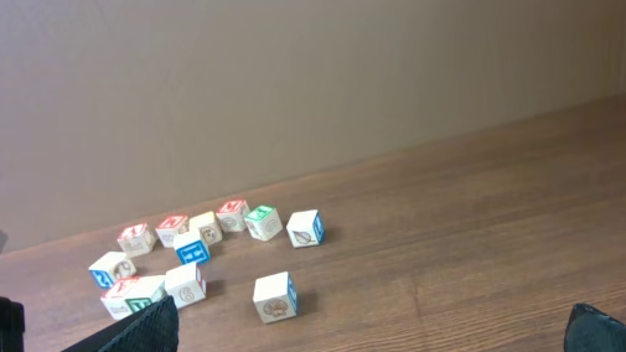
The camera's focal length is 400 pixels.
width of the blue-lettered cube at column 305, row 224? About 38 mm
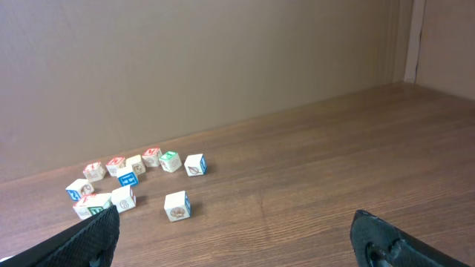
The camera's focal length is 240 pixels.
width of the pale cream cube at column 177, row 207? About 36 mm
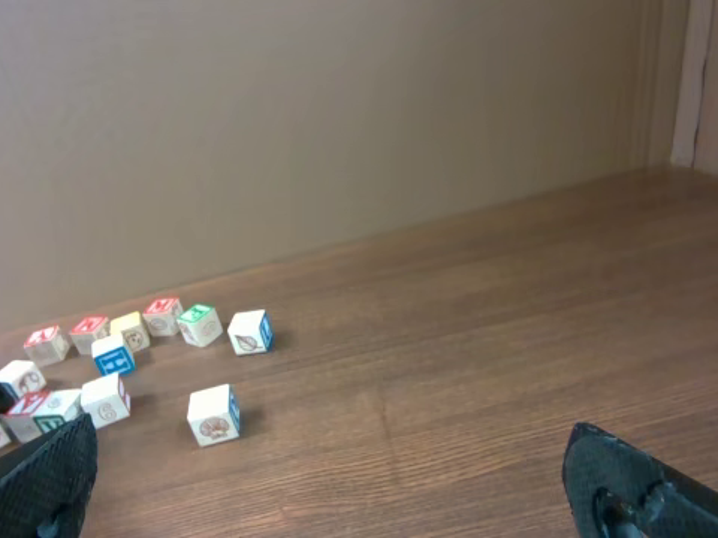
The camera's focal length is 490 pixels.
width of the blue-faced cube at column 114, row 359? About 34 mm
